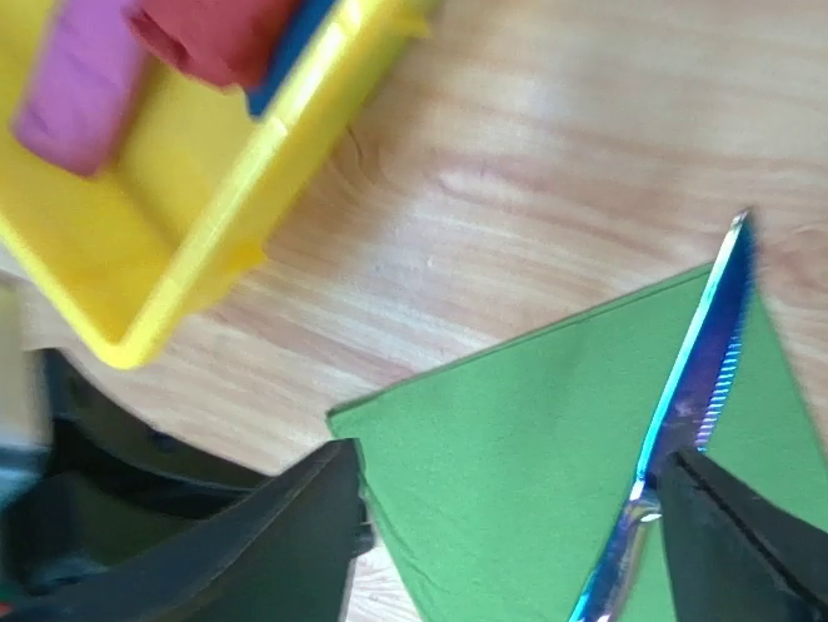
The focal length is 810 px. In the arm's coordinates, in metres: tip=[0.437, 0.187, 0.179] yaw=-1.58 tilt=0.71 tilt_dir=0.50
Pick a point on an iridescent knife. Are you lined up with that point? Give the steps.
Iridescent knife: at (706, 358)
Spot straight below the gripper: (686, 298)
Gap right in the picture ≈ 0.008 m
Gap up in the picture ≈ -0.022 m
Picture right, in the arm's axes = (cos(yaw), sin(yaw)) = (cos(-1.58), sin(-1.58)) = (-0.009, -1.000)
Picture up, in the arm's axes = (-sin(yaw), cos(yaw)) = (1.000, -0.009)
Move = gap right × picture right + gap up × picture up = 0.008 × (-0.009, -1.000) + (-0.022) × (1.000, -0.009) = (-0.022, -0.008) m
New position = tip + move = (0.437, 0.187) + (-0.022, -0.008) = (0.415, 0.179) m
Length of the move = √((-0.022)² + (-0.008)²) = 0.023 m
Lined up (within 0.02 m)? 0.023 ≥ 0.02, so no
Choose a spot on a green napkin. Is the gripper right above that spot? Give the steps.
Green napkin: at (500, 439)
Spot straight below the gripper: (686, 298)
Gap right in the picture ≈ -0.076 m
Gap up in the picture ≈ -0.066 m
Picture right, in the arm's axes = (cos(yaw), sin(yaw)) = (cos(-1.58), sin(-1.58)) = (-0.009, -1.000)
Picture up, in the arm's axes = (-sin(yaw), cos(yaw)) = (1.000, -0.009)
Move = gap right × picture right + gap up × picture up = -0.076 × (-0.009, -1.000) + (-0.066) × (1.000, -0.009) = (-0.065, 0.077) m
New position = tip + move = (0.437, 0.187) + (-0.065, 0.077) = (0.372, 0.264) m
Length of the move = √((-0.065)² + 0.077²) = 0.101 m
Lined up (within 0.02 m)? 0.101 ≥ 0.02, so no
